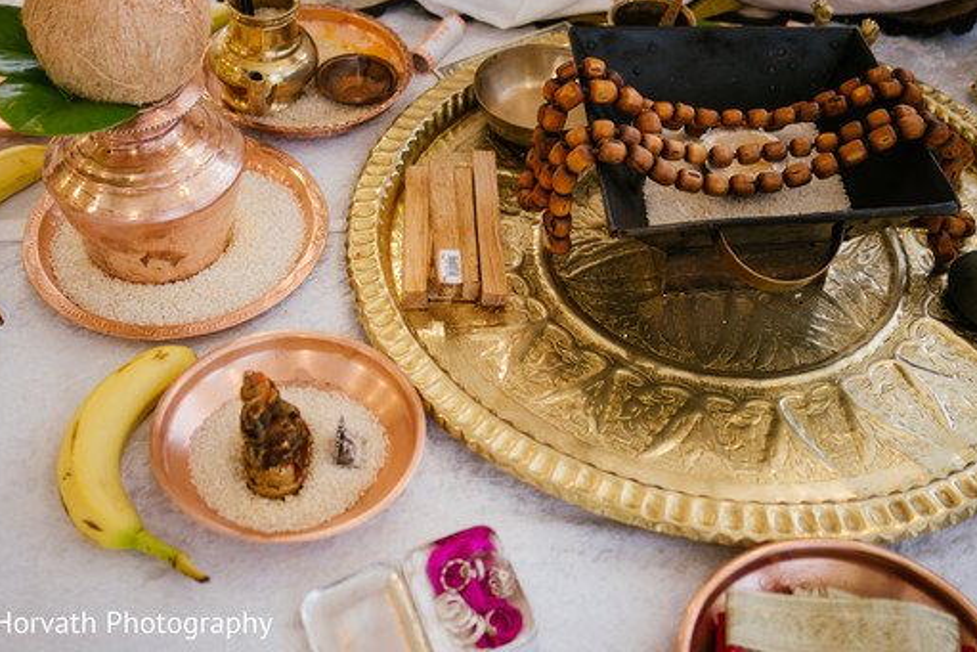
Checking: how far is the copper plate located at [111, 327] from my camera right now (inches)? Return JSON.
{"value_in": 31.7}
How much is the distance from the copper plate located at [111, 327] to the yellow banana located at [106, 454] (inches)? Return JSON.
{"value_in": 4.6}
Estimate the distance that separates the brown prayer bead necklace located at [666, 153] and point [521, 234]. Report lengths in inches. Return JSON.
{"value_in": 6.4}
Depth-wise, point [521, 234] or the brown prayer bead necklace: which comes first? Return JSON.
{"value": "brown prayer bead necklace"}
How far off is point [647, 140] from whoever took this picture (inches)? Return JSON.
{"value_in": 29.8}
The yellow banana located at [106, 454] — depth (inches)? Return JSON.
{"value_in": 28.3}
